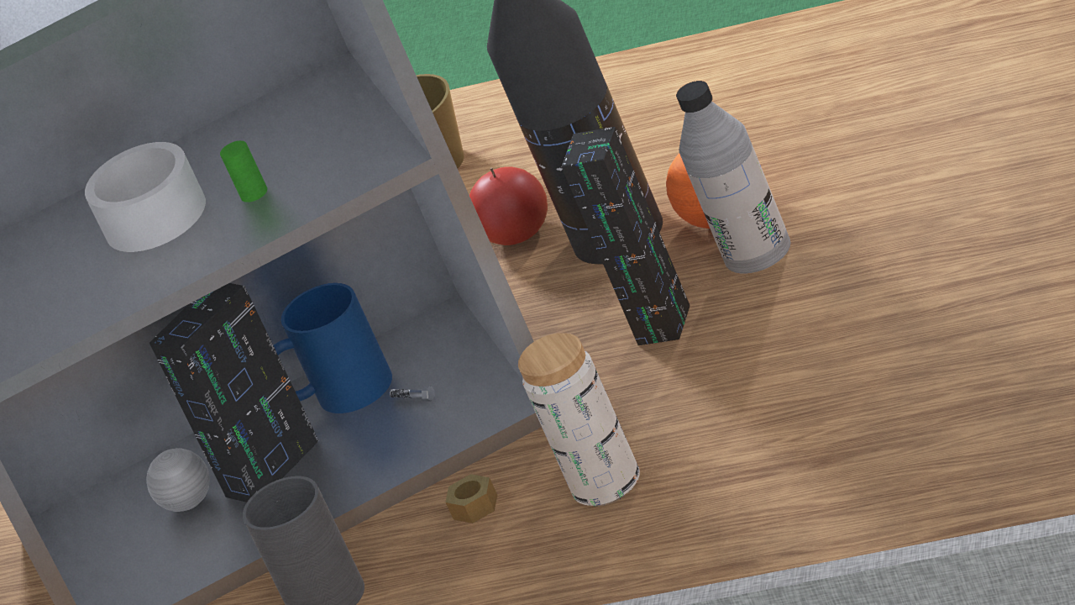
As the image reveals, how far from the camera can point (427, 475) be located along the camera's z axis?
4.415 metres

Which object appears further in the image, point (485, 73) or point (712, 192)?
point (485, 73)

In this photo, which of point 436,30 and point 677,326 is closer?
point 677,326

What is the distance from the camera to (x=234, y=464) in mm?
4439

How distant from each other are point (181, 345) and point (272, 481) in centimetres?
17.7

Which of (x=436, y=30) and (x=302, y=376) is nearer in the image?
(x=302, y=376)

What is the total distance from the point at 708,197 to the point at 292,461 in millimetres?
442

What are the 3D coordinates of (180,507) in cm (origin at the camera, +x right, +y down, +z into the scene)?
(-31.9, 18.3, 447.2)

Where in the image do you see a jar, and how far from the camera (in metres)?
[578, 419], 4.247 metres

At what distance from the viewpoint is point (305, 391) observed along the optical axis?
453.4cm

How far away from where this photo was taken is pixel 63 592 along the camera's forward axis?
4342 millimetres

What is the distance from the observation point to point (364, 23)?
4.251 meters

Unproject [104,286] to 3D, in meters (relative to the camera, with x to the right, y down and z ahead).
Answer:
(-0.372, -0.013, 4.297)

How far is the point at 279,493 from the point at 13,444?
1.109ft

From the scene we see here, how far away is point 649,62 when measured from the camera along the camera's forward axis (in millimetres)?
4867

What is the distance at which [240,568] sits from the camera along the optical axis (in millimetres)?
4392

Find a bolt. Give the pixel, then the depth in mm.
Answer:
[422, 393], 4493 mm

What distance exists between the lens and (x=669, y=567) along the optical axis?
4201mm

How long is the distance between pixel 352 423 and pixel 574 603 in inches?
15.44
